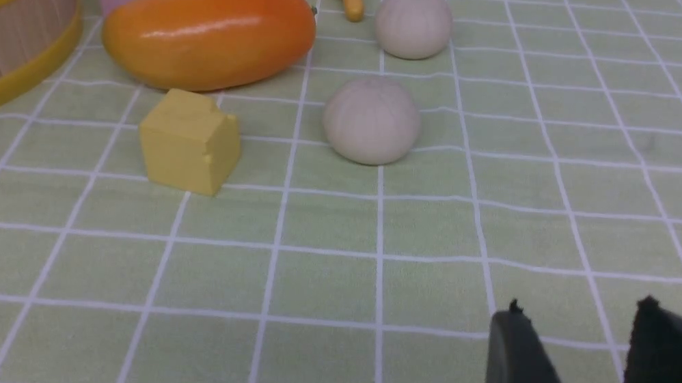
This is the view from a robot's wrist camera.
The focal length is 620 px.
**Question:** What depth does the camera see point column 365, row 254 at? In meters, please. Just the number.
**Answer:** 0.287

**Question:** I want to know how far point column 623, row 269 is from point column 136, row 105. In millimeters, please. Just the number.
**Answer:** 276

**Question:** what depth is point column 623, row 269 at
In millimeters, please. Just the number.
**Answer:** 290

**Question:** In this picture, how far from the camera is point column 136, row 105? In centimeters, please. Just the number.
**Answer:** 36.4

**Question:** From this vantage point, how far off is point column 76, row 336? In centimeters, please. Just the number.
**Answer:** 24.7

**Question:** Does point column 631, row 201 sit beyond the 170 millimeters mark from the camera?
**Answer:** yes

